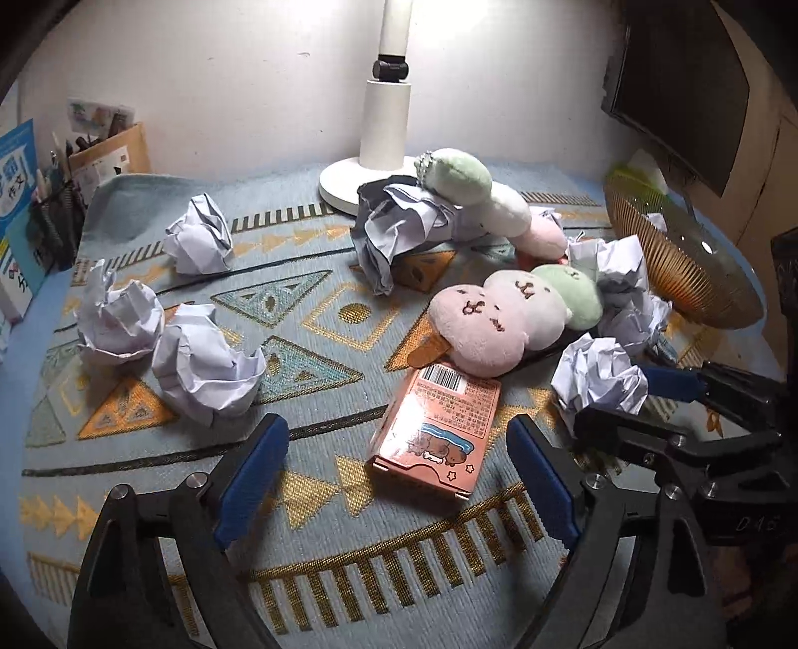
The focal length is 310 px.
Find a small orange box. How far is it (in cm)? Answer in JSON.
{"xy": [430, 438], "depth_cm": 11.1}
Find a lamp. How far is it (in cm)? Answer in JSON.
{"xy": [386, 104], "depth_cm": 23.4}
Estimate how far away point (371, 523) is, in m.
0.10
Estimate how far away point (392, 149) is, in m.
0.28
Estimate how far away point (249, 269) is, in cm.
19.5
